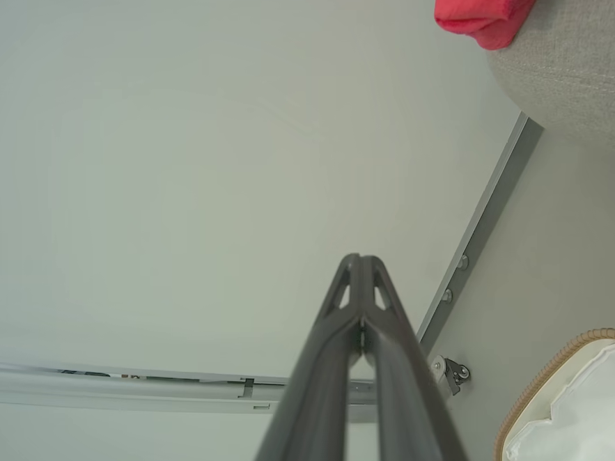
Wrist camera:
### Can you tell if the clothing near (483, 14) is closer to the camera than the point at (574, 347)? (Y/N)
Y.

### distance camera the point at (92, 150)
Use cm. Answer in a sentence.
The point at (92, 150) sits 62 cm from the camera.

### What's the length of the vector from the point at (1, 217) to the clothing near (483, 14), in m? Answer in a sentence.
distance from the point at (1, 217) to the clothing near (483, 14) is roughly 0.82 m

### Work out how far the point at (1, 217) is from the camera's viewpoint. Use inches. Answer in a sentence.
The z-distance from the camera to the point at (1, 217) is 26 in.

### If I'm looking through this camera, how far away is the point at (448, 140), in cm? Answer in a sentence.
The estimated depth of the point at (448, 140) from the camera is 62 cm.

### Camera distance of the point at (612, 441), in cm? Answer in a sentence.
Along the camera's viewing axis, the point at (612, 441) is 35 cm out.

